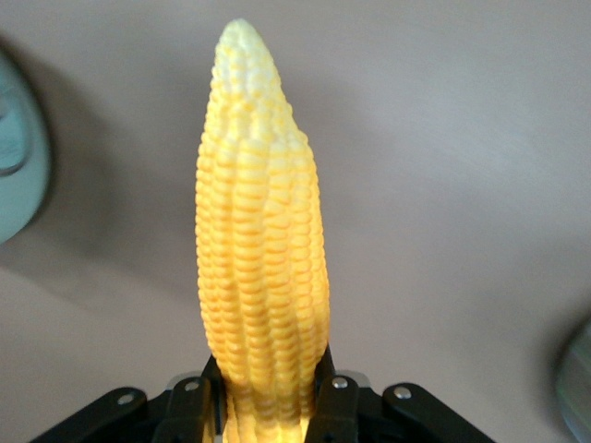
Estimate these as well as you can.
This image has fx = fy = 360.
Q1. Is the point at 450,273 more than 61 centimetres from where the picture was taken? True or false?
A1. False.

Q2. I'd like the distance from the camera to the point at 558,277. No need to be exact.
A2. Depth: 35 centimetres.

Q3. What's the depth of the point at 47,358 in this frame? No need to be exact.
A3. Roughly 48 centimetres.

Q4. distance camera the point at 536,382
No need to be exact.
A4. Close to 39 centimetres.

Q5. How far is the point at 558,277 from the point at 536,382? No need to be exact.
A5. My estimate is 13 centimetres.

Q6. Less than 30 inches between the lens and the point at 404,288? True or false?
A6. True.

